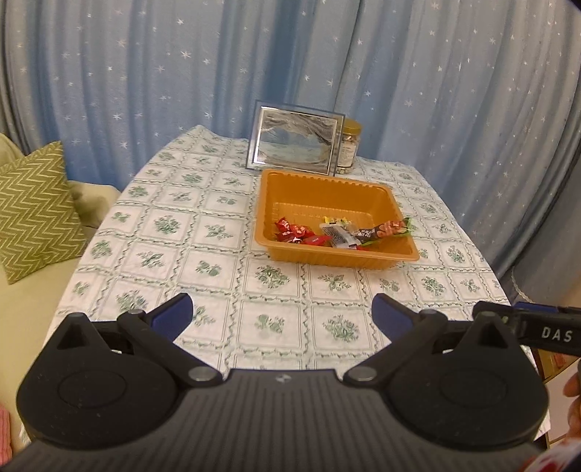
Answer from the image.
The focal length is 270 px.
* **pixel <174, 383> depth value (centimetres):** 5.4
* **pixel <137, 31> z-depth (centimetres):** 56.8
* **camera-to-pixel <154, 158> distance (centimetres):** 63.2
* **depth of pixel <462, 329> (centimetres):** 8.2
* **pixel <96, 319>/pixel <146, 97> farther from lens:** pixel <146, 97>
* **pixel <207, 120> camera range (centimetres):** 79.4
